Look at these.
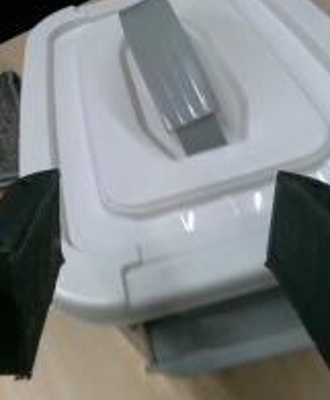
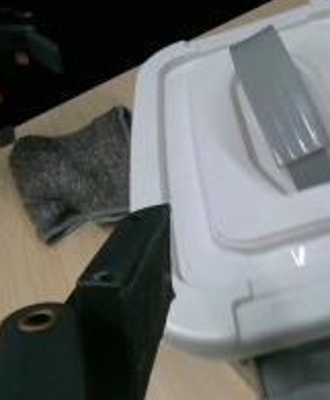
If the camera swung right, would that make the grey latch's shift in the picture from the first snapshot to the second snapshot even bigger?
no

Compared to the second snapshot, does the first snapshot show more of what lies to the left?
no

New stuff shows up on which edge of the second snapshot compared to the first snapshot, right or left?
left

